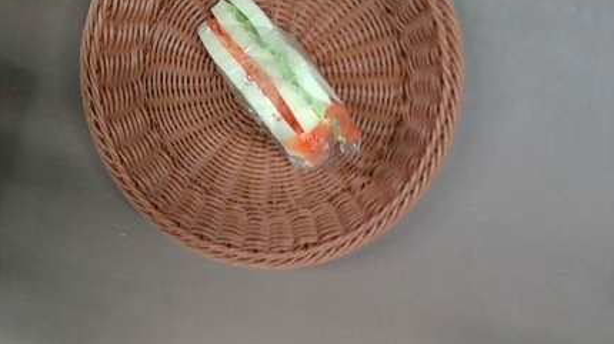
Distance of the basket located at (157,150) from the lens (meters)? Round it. 0.47 meters
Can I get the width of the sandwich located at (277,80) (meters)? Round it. 0.05 meters
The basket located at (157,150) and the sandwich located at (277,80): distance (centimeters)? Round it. 13 centimeters
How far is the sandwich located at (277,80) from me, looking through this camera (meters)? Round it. 0.40 meters
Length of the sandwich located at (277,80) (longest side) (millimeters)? 148 millimeters
